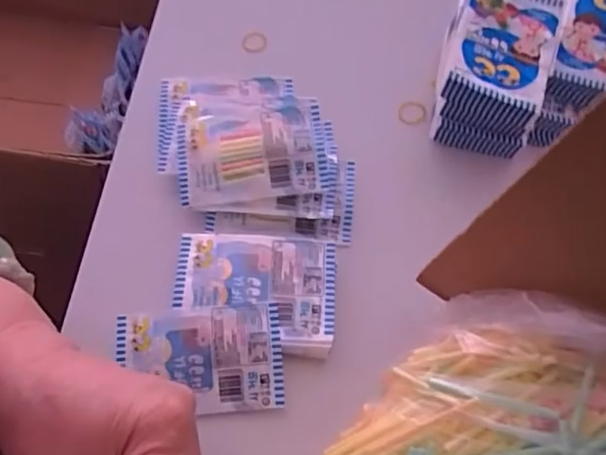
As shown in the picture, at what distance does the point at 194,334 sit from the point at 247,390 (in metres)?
0.048

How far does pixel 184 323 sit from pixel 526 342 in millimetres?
201

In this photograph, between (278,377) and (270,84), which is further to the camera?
(270,84)

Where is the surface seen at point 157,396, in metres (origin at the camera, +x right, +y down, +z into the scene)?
(-0.063, 0.073, 0.248)

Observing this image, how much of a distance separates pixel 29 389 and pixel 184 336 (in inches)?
4.93

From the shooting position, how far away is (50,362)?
251mm

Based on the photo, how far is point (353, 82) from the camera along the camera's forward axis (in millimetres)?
582

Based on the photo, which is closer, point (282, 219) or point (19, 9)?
point (282, 219)

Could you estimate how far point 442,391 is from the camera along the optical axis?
0.927ft

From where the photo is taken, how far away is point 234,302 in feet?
1.202

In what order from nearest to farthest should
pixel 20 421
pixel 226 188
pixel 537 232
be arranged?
1. pixel 20 421
2. pixel 537 232
3. pixel 226 188

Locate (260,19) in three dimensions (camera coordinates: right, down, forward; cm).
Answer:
(-4.0, -19.6, 53.9)

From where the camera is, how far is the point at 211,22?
1.737 ft

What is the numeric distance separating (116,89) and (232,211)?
30.9cm

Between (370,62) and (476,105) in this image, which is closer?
(476,105)

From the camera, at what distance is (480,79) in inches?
15.48

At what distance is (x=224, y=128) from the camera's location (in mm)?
410

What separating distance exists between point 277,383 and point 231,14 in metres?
0.344

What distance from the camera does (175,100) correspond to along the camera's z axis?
0.439 metres

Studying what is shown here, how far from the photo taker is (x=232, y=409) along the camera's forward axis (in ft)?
1.169

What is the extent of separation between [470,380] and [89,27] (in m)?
0.711

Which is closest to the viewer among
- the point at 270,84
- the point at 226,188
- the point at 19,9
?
the point at 226,188

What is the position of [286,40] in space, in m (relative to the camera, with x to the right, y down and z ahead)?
(-0.016, -0.179, 0.550)
